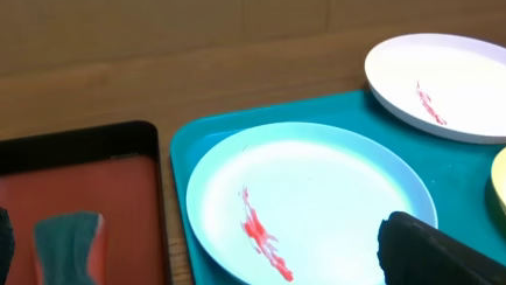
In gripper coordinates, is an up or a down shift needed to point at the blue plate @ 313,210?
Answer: Down.
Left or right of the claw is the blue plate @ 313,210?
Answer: Right.
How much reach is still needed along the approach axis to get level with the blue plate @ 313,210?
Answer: 6.4 inches.
